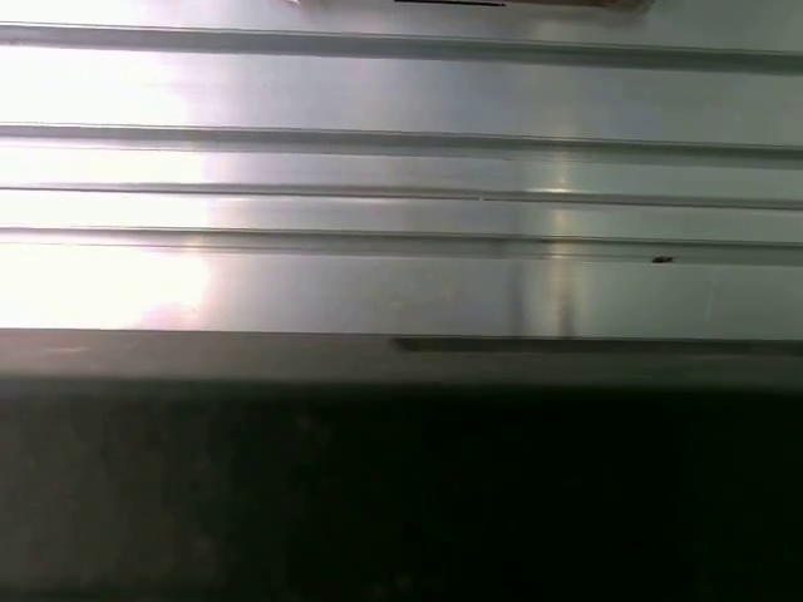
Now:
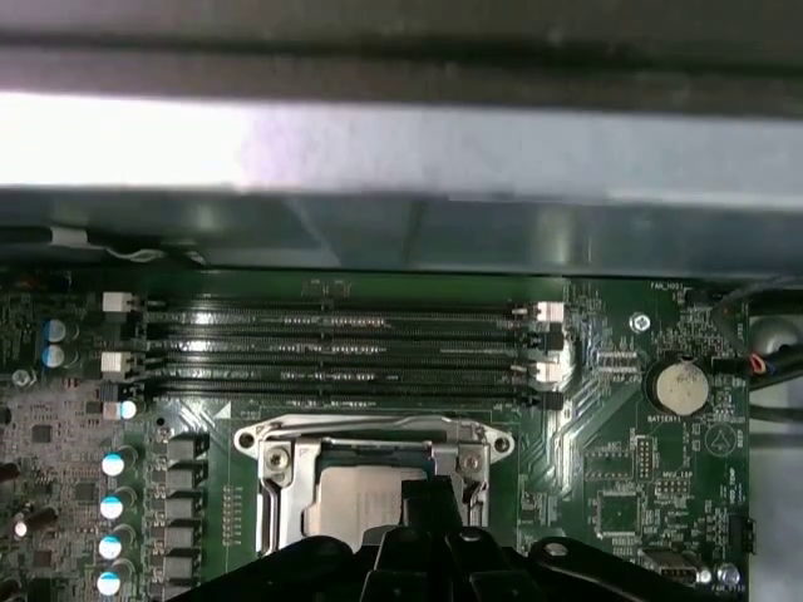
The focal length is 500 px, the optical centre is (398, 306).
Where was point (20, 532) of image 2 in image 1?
out of view
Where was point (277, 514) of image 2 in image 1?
out of view
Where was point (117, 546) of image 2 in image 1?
out of view
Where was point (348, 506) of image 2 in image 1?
out of view
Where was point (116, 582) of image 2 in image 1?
out of view
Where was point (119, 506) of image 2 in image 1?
out of view
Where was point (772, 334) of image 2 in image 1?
out of view
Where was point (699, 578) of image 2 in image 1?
out of view
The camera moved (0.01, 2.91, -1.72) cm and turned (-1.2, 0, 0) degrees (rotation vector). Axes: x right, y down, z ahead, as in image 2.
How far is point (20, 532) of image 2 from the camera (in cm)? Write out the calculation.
Same point in image 1: out of view, so can't triangulate
Estimated depth ≈ 16.7 cm
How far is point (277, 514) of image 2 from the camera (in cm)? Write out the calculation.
Same point in image 1: out of view, so can't triangulate
Estimated depth ≈ 17.7 cm
